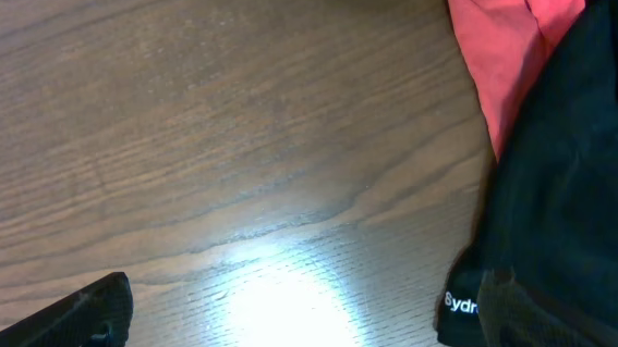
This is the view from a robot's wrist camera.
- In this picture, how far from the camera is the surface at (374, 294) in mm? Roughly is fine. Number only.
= 265
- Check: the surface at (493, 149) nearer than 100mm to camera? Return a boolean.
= False
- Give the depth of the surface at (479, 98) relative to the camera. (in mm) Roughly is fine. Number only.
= 242
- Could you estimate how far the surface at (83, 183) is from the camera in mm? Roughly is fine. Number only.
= 255
